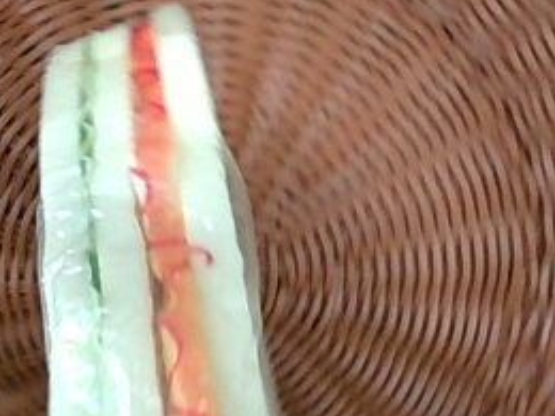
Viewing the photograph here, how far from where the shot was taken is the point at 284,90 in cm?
27.3

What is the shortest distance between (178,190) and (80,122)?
39mm

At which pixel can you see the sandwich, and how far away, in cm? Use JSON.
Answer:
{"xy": [148, 301], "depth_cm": 19.3}

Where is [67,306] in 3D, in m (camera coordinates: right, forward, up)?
(-0.051, 0.195, -0.024)

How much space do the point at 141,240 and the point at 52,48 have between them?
88 mm

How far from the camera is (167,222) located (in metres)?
0.203

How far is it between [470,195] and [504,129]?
24 millimetres

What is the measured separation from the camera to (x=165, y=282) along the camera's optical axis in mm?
196

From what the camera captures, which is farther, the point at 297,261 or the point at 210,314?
the point at 297,261

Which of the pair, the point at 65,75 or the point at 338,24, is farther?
the point at 338,24

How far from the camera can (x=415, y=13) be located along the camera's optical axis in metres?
0.273

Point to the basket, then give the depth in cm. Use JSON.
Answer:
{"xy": [457, 197], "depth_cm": 28.6}

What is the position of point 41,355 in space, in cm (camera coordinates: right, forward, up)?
(-8.2, 28.1, -5.1)

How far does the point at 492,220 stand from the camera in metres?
0.289

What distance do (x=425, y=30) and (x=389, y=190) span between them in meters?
0.053

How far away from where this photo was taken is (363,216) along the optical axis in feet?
0.931

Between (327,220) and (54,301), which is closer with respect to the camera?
(54,301)

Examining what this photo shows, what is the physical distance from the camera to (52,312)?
0.197m

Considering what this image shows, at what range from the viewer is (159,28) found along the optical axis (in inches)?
9.56
